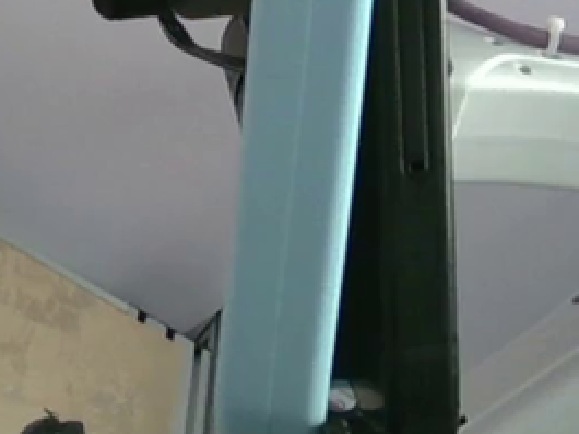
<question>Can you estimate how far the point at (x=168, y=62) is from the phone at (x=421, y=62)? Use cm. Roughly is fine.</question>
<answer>Roughly 64 centimeters.</answer>
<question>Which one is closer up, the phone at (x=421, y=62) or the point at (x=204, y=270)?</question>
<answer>The phone at (x=421, y=62).</answer>
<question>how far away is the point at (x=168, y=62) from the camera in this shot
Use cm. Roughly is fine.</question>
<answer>Roughly 71 centimeters.</answer>
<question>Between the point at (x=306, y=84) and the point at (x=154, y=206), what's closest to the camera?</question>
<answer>The point at (x=306, y=84).</answer>
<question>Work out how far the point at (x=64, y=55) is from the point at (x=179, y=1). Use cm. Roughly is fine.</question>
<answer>Roughly 55 centimeters.</answer>
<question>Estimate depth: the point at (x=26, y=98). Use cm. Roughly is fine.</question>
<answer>Roughly 72 centimeters.</answer>
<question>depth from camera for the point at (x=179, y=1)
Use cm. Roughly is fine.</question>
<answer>Roughly 19 centimeters.</answer>
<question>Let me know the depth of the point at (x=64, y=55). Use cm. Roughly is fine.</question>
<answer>Roughly 71 centimeters.</answer>
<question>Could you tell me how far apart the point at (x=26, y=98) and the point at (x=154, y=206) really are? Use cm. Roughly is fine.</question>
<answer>Roughly 15 centimeters.</answer>
